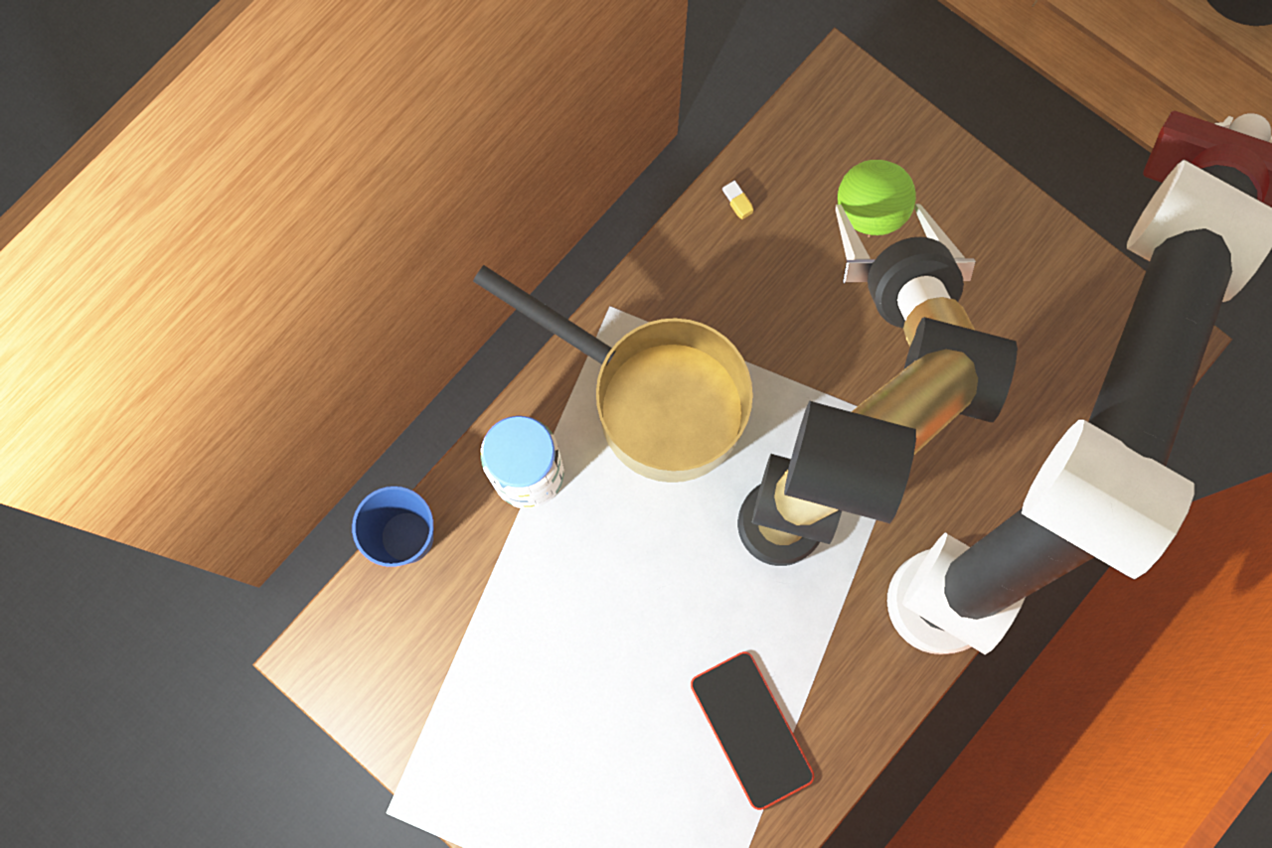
<question>Find the distance between the plug at [738, 200] and the camera. Answer in a sentence.</question>
<answer>The depth is 1.65 metres.</answer>
<question>Measure the spot at [942, 710] to the jar at [523, 462], straight line. Tell me briefly.</question>
<answer>Roughly 1.07 metres.</answer>
<question>Of the cup at [393, 526] and the spot at [1149, 366], which sits deeper in the scene? Tell me briefly.</question>
<answer>Looks like the cup at [393, 526].</answer>
<question>dist the plug at [738, 200] to the spot at [1149, 366]? Answer in a sentence.</question>
<answer>The distance is about 0.64 metres.</answer>
